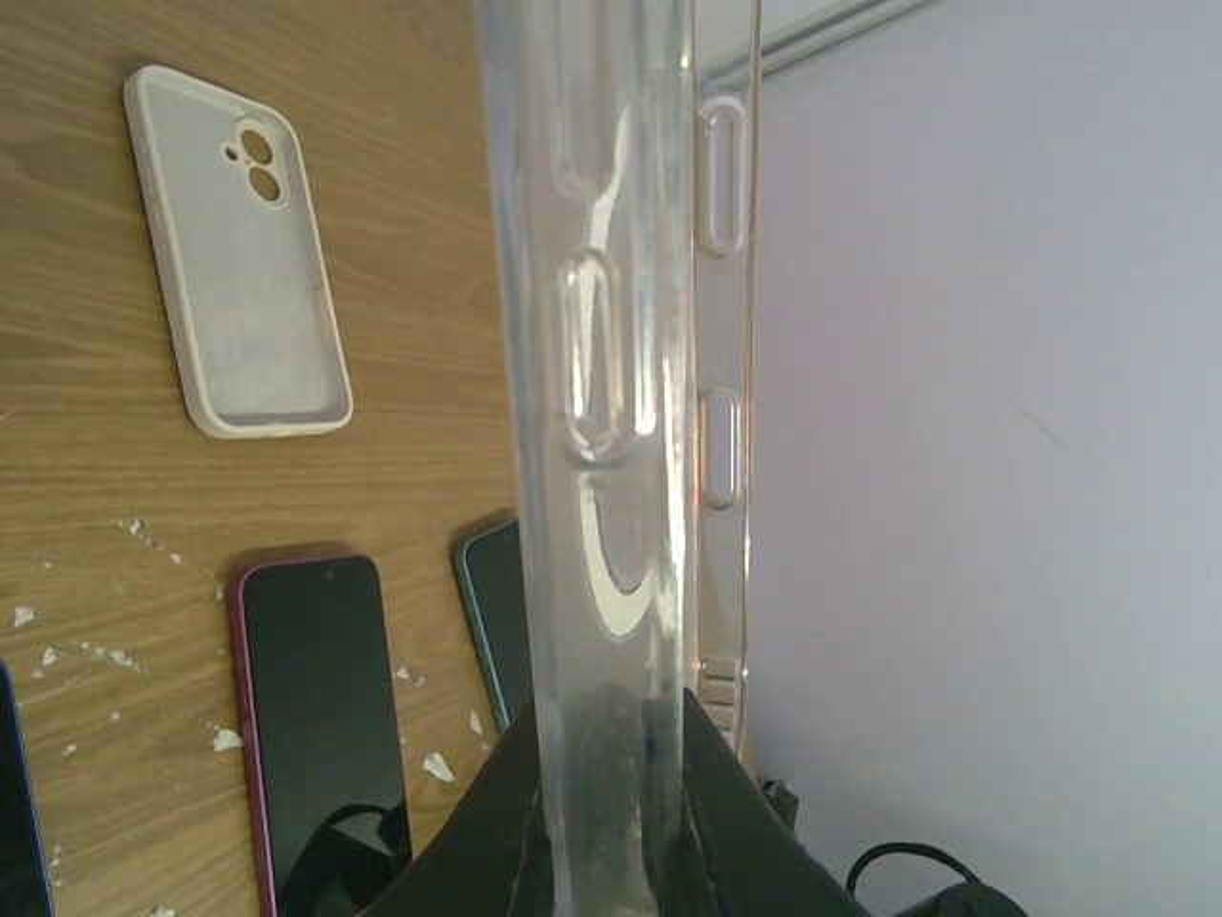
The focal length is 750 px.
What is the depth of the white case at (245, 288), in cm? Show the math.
Real span ≈ 15.4 cm
Edge pixels: (203, 82), (275, 434)
Span in pixels = sqrt((275 - 203)^2 + (434 - 82)^2) = 359 px
Distance = focal length * real span / span in pixels = 750 * 15.4 / 359 = 32.2 cm
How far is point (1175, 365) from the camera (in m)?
0.608
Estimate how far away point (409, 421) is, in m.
0.398
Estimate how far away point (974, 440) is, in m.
0.677
